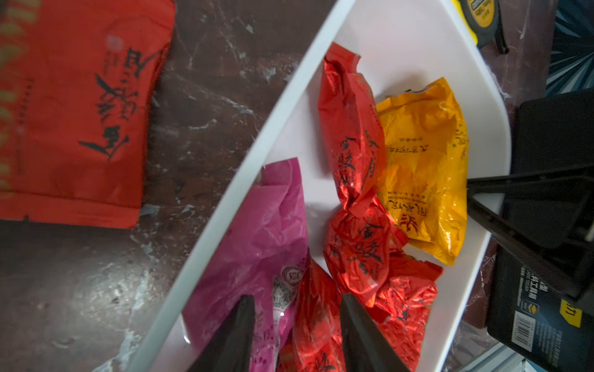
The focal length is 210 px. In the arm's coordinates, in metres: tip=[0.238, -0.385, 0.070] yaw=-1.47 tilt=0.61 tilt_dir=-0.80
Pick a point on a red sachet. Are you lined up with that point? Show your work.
Red sachet: at (351, 127)
Spot straight below the gripper: (257, 256)
Offset right in the picture ≈ 0.046 m
Offset up in the picture ≈ 0.080 m
Picture right, in the arm's axes = (cos(yaw), sin(yaw)) = (cos(-1.47), sin(-1.47)) = (0.101, -0.995)
Picture up, in the arm's axes = (-sin(yaw), cos(yaw)) = (0.995, 0.101)
Move = offset right * picture right + offset up * picture up = 0.046 * (0.101, -0.995) + 0.080 * (0.995, 0.101) = (0.084, -0.038) m
Goal = tip + move = (0.238, -0.385) + (0.084, -0.038) = (0.322, -0.423) m
Distance to move = sqrt(0.084^2 + (-0.038)^2) = 0.092 m
Lined up (within 0.02 m)? 0.092 >= 0.02, so no
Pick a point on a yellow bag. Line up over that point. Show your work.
Yellow bag: at (421, 185)
Spot straight below the gripper: (257, 256)
Offset right in the picture ≈ 0.097 m
Offset up in the picture ≈ 0.045 m
Picture right, in the arm's axes = (cos(yaw), sin(yaw)) = (cos(-1.47), sin(-1.47)) = (0.101, -0.995)
Picture up, in the arm's axes = (-sin(yaw), cos(yaw)) = (0.995, 0.101)
Move = offset right * picture right + offset up * picture up = 0.097 * (0.101, -0.995) + 0.045 * (0.995, 0.101) = (0.055, -0.092) m
Goal = tip + move = (0.238, -0.385) + (0.055, -0.092) = (0.293, -0.477) m
Distance to move = sqrt(0.055^2 + (-0.092)^2) = 0.107 m
Lined up before the move (within 0.02 m)? 0.107 >= 0.02, so no
